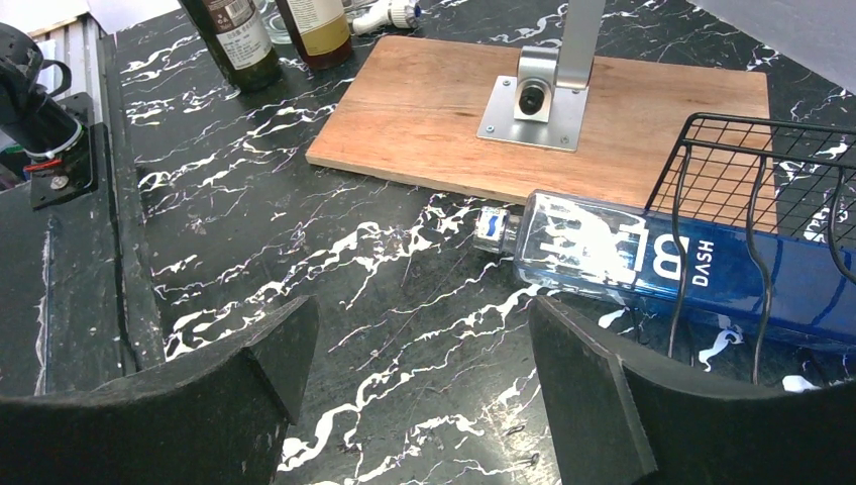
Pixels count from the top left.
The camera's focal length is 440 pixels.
- Measured from the camera, is the blue bottle at (x=593, y=248) closer or farther than the wooden board at (x=397, y=135)?
A) closer B) farther
- A)
- When the blue bottle at (x=593, y=248) is moved to the wooden board at (x=397, y=135), is the motion up or down in the image?
A) up B) down
- A)
- For the blue bottle at (x=593, y=248) to end up at the wooden board at (x=397, y=135), does it shift right or left?
A) right B) left
- B)
